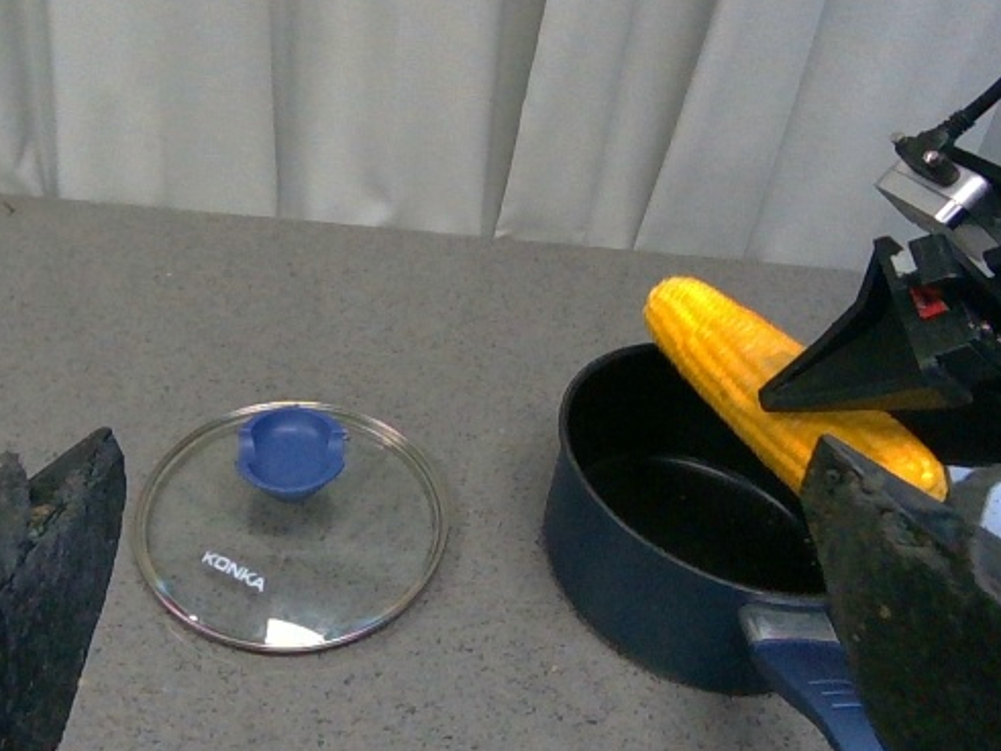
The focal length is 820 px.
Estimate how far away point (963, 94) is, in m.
0.634
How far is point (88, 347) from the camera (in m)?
0.572
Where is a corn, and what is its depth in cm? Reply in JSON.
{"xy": [724, 349], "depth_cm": 35.4}
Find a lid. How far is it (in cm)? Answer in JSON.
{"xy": [290, 523], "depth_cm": 44.7}
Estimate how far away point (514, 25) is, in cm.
63.5
